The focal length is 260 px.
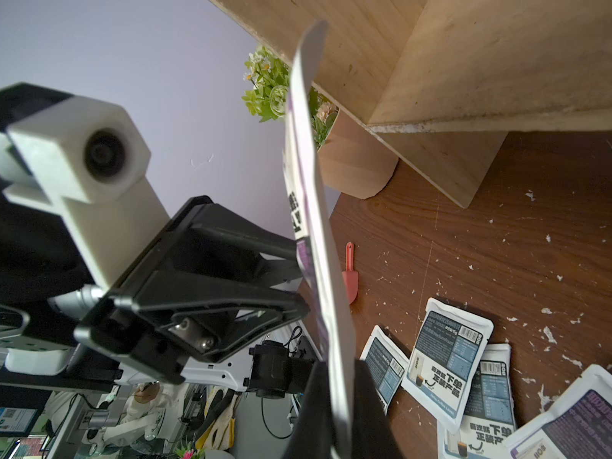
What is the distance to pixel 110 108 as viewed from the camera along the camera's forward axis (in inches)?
4.83

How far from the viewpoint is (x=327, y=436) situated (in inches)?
2.44

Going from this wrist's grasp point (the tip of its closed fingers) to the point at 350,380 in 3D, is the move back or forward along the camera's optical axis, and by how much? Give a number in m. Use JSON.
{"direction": "back", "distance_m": 0.021}

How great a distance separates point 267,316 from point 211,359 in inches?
1.94

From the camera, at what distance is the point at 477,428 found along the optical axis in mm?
275

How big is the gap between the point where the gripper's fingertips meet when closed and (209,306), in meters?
0.08

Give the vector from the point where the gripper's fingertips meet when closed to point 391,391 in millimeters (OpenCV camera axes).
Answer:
(124, 182, 293)

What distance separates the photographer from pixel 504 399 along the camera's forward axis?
26.4 centimetres

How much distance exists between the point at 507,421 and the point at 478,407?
1.18 inches

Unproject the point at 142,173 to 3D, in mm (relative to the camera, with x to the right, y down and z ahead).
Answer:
(-81, -26, 136)

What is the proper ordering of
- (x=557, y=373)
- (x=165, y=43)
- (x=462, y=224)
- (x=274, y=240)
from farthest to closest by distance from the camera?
(x=165, y=43) → (x=462, y=224) → (x=557, y=373) → (x=274, y=240)

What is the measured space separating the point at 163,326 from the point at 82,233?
0.06m

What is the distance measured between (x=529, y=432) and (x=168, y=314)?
34.0 cm

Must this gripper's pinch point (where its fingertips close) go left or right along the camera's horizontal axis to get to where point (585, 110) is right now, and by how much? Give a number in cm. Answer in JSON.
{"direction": "right", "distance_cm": 13.2}

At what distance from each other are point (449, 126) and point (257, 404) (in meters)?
0.81

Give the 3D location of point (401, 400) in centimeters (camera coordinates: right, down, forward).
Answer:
(14.3, 23.7, 37.1)

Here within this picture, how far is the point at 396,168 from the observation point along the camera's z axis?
23.72 inches

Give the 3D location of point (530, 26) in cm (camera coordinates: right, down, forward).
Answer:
(15.6, -13.2, 16.6)

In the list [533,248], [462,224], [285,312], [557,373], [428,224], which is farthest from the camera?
[428,224]

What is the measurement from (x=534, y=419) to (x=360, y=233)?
0.44 m

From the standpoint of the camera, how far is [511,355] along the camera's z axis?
27.4cm

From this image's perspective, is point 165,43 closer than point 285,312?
No

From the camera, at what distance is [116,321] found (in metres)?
0.15

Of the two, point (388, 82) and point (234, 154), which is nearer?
point (388, 82)

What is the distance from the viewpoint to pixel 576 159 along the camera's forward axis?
292 millimetres

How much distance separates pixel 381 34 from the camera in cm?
27.1
